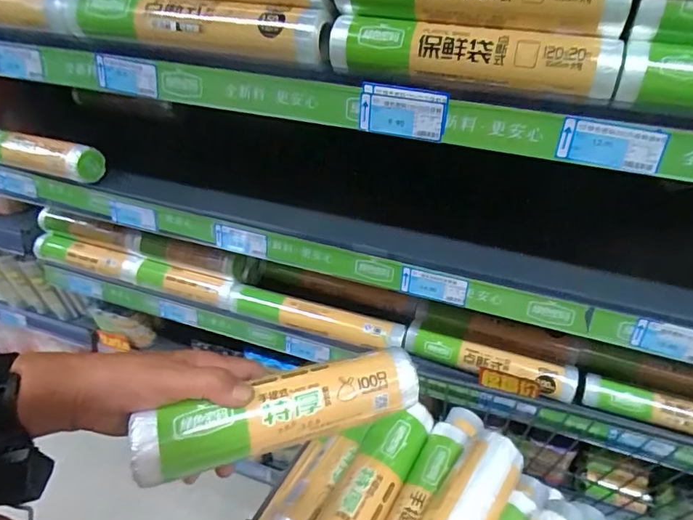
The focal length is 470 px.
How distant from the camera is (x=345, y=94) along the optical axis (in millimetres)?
463

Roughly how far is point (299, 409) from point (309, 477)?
0.198 meters

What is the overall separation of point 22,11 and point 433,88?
50.7 cm

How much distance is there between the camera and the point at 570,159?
0.403m

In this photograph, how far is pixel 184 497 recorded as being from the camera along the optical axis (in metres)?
1.235

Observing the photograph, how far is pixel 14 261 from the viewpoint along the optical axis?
1052 millimetres

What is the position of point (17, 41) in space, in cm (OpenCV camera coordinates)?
(-39.9, -26.7, 60.1)

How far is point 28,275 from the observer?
1075 millimetres

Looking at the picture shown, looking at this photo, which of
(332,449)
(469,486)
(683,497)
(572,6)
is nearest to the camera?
(572,6)

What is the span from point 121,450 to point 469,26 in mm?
1238

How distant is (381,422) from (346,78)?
1.232 ft

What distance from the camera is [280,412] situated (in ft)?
1.276

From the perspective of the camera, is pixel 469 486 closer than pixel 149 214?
Yes

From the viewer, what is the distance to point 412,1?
0.412 metres

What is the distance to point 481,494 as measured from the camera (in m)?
0.448

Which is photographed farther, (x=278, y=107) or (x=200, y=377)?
(x=278, y=107)

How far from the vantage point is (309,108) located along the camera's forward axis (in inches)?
19.06

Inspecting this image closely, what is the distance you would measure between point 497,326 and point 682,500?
0.394m

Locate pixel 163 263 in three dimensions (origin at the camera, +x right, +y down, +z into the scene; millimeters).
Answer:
(-318, 4, 866)

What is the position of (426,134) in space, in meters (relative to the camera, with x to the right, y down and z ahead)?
(0.077, -0.121, 0.443)

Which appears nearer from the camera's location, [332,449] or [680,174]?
[680,174]

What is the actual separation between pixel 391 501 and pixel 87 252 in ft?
2.372

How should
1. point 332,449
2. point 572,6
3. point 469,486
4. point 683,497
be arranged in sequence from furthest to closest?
1. point 683,497
2. point 332,449
3. point 469,486
4. point 572,6
